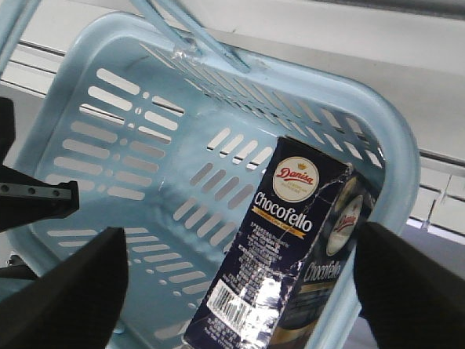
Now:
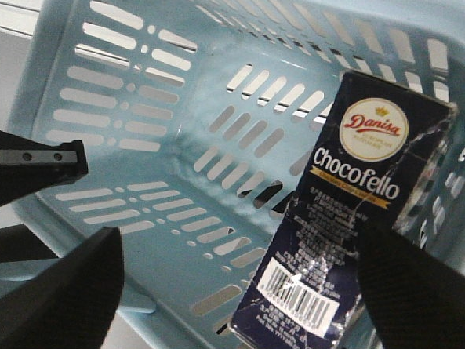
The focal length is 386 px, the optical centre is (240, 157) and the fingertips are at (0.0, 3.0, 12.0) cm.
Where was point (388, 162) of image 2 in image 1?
[304, 203]
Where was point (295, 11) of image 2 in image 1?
[256, 90]
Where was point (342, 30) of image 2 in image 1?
[291, 107]
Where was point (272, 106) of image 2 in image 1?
[245, 164]
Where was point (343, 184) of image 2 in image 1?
[273, 219]
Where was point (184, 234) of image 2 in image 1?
[158, 273]
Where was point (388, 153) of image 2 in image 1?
[304, 196]
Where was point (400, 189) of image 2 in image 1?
[312, 224]
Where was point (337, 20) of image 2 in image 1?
[285, 99]
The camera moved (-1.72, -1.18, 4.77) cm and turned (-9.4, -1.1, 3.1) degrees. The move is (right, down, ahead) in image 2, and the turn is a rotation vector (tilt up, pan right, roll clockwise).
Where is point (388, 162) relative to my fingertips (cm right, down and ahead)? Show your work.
In image 1: (304, 203)
Lens distortion: small
Without the rotation = (304, 203) rotated by (9.4, 1.1, -3.1) degrees = (312, 136)
Shift in x = 312 − 388 = -76 px
Pixels from centre = 312 − 240 = 72 px
Depth = (focal length × move right − pixels from centre × move ahead) / shift = (386 × (-1.72) − 72 × 4.77) / (-76) = (-663.92 − 343.44) / (-76) = -1007.36 / (-76) = 13.3 cm
Right of the camera = (x − centre x) × depth / focal length = (388 − 240) × 13.3 / 386 = 5.1 cm
Down from the camera = (y − centre y) × depth / focal length = (162 − 157) × 13.3 / 386 = 0.2 cm
From the fingertips = (right, down, depth) − fingertips = (5.1, 0.2, 13.3) − (0.0, 3.0, 12.0) = (5.1, -2.8, 1.3) cm
Between the fingers? no
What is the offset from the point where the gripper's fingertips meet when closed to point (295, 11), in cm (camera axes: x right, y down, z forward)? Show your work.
In image 1: (256, 90)
Lens distortion: small
Without the rotation = (256, 90) rotated by (9.4, 1.1, -3.1) degrees = (259, 21)
Shift in x = 259 − 295 = -36 px
Pixels from centre = 259 − 240 = 19 px
Depth = (focal length × move right − pixels from centre × move ahead) / shift = (386 × (-1.72) − 19 × 4.77) / (-36) = (-663.92 − 90.63) / (-36) = -754.55 / (-36) = 21.0 cm
Right of the camera = (x − centre x) × depth / focal length = (295 − 240) × 21.0 / 386 = 3.0 cm
Down from the camera = (y − centre y) × depth / focal length = (11 − 157) × 21.0 / 386 = -7.9 cm
From the fingertips = (right, down, depth) − fingertips = (3.0, -7.9, 21.0) − (0.0, 3.0, 12.0) = (3.0, -10.9, 9.0) cm
Between the fingers? no
